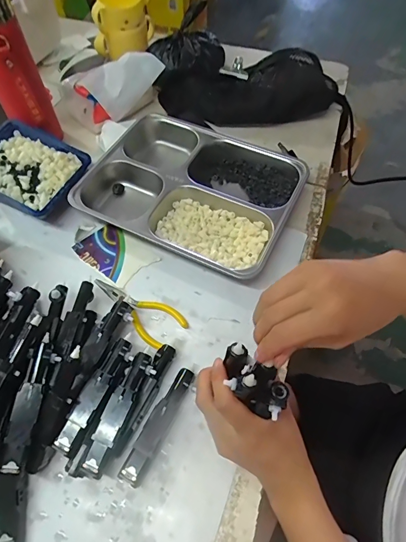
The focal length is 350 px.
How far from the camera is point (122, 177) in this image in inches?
19.89

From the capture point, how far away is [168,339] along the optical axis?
41.7cm

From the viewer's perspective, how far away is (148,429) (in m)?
0.36

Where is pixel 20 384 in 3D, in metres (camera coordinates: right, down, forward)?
(-0.173, 0.107, 0.331)

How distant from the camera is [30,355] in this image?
1.144ft

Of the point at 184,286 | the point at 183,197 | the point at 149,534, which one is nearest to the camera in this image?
the point at 149,534

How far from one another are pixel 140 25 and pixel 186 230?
1.291 ft

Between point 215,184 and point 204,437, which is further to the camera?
point 215,184

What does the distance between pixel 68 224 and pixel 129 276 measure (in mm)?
124

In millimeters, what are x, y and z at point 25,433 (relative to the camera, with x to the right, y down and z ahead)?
(-165, 150, 325)

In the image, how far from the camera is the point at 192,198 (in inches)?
19.07

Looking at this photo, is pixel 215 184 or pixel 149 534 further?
pixel 215 184

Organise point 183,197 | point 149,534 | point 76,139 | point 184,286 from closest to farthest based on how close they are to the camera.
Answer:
point 149,534 < point 184,286 < point 183,197 < point 76,139

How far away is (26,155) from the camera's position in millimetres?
473

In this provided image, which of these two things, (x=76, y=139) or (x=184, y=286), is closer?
(x=184, y=286)

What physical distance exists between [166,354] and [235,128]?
38.4 cm

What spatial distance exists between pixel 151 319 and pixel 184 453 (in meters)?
0.15

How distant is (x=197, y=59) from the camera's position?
0.57 metres

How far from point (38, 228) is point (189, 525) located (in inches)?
15.76

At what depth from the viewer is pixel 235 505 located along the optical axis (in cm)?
33.8

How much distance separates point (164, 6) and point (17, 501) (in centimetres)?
177.6

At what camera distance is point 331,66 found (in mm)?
615

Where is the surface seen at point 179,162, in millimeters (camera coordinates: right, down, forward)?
(-38, -172, 558)
